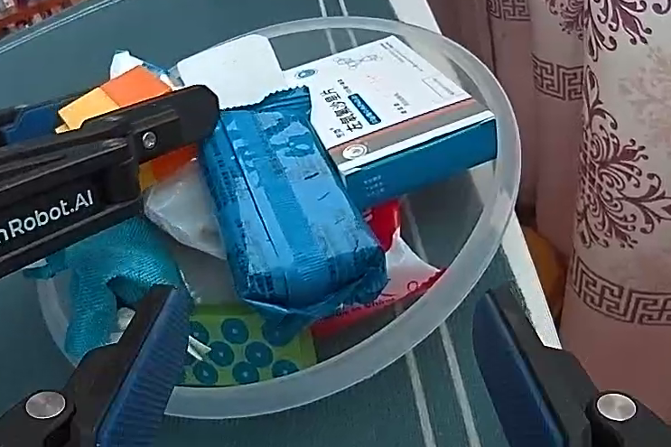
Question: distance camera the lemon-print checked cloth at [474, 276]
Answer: Not in the image.

